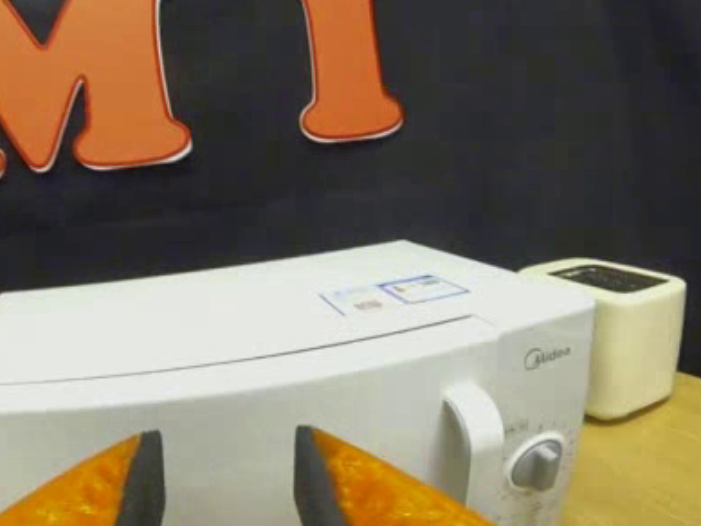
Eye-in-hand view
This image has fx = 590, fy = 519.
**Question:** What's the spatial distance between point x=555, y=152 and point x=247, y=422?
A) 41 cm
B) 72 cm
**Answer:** B)

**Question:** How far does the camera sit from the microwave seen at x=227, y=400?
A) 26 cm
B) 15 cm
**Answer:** A)

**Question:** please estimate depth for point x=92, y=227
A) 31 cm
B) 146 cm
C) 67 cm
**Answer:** C)

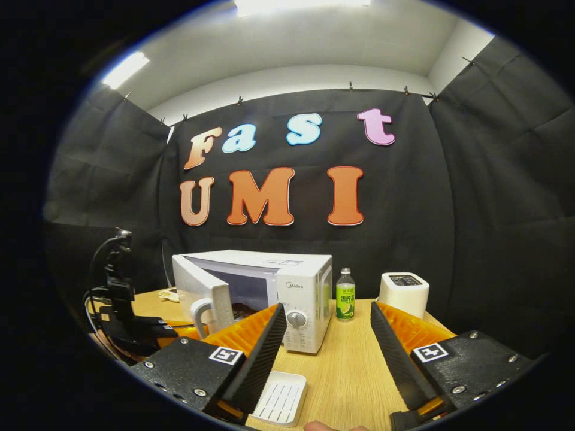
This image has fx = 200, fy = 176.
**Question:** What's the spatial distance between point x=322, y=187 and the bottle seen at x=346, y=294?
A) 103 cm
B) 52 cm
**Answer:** B)

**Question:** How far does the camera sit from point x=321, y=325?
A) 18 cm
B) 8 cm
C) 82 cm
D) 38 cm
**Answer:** D)

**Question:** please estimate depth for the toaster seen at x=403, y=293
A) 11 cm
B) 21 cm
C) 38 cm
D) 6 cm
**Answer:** C)

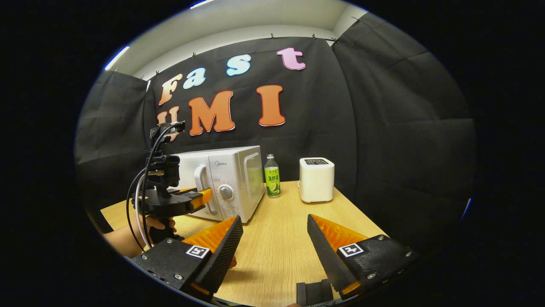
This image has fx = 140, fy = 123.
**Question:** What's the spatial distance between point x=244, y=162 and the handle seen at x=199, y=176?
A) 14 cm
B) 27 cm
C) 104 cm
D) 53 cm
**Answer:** A)

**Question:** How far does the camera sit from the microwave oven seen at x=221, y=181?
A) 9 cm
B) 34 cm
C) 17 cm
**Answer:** B)

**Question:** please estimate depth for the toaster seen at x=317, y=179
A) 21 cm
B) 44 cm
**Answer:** B)

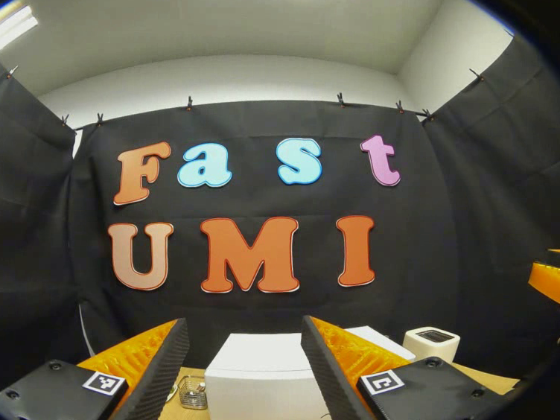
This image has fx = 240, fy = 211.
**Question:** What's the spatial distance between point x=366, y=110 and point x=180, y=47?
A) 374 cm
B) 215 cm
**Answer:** B)

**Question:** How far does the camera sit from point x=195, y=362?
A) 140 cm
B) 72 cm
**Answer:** B)

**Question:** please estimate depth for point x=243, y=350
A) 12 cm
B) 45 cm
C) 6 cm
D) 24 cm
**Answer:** B)

